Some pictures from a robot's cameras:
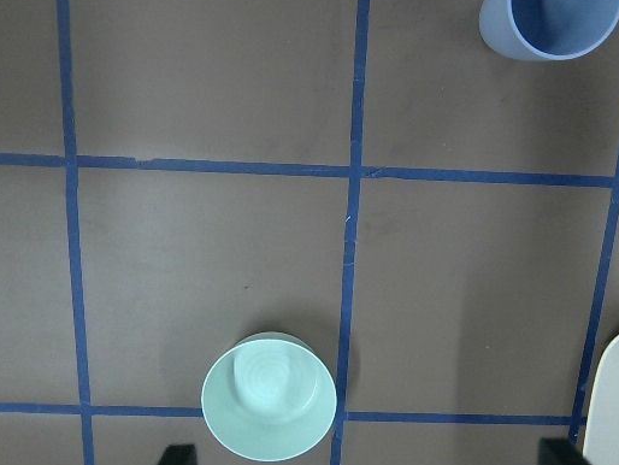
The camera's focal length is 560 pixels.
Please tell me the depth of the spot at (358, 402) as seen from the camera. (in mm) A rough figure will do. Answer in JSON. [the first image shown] {"value_mm": 536}
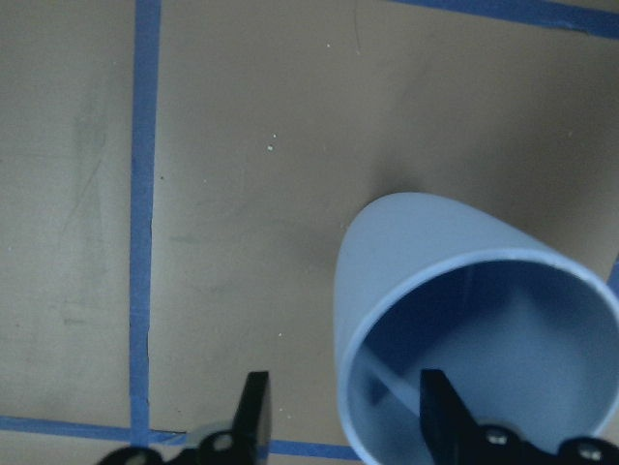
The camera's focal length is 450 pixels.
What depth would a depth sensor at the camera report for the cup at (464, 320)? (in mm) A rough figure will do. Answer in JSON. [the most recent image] {"value_mm": 189}
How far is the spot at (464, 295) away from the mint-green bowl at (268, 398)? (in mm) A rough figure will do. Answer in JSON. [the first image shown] {"value_mm": 209}
